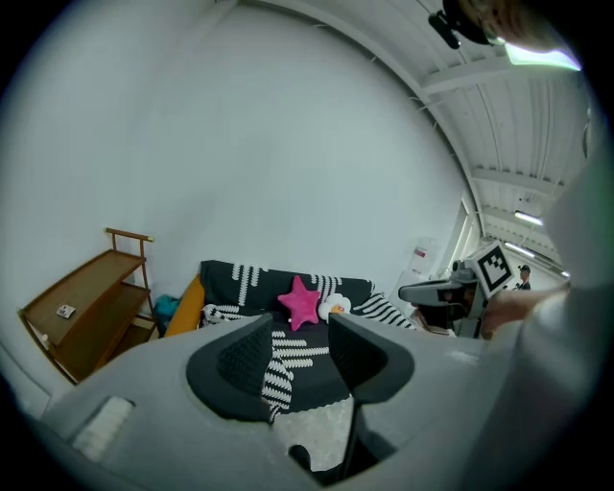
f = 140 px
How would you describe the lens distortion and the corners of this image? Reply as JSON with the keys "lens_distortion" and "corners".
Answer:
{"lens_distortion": "strong fisheye curvature", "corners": "dark"}
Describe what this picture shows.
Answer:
A fisheye view past a gripper's dark jaws shows a sofa draped in black and white patterned fabric, with a pink star-shaped cushion on it and a wooden cart to the left, in a white-walled room.
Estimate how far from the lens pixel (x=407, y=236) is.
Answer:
150.3 centimeters.
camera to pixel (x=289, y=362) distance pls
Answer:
64.0 centimeters.
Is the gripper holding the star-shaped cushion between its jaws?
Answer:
No, the star-shaped cushion is resting on the sofa.
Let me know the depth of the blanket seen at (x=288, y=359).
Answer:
65.3 centimeters.
